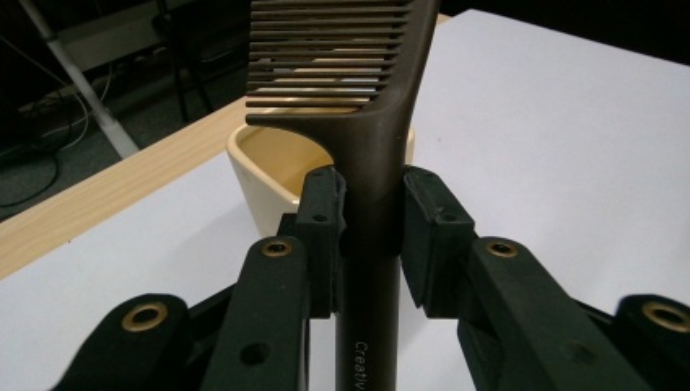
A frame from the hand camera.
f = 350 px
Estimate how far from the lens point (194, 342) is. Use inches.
Approx. 2.5 in
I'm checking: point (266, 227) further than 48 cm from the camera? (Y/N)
N
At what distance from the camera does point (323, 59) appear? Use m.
Approx. 0.097 m
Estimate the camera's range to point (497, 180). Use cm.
Approx. 30.5 cm
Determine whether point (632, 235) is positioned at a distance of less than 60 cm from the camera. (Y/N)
Y
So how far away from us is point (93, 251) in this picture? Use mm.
Approx. 280 mm
